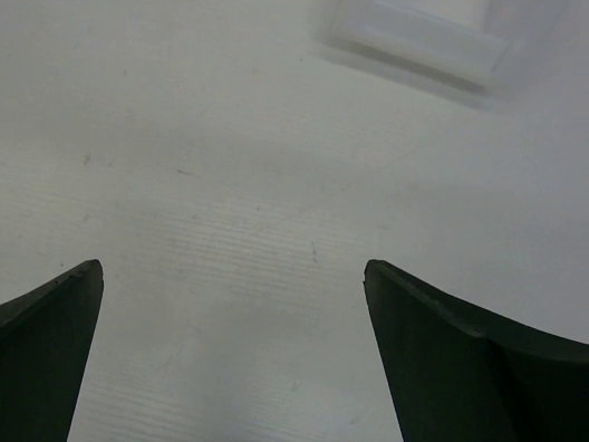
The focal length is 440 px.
Question: my fingertips and the tray at pixel (430, 17): how far apart?
Answer: 215 mm.

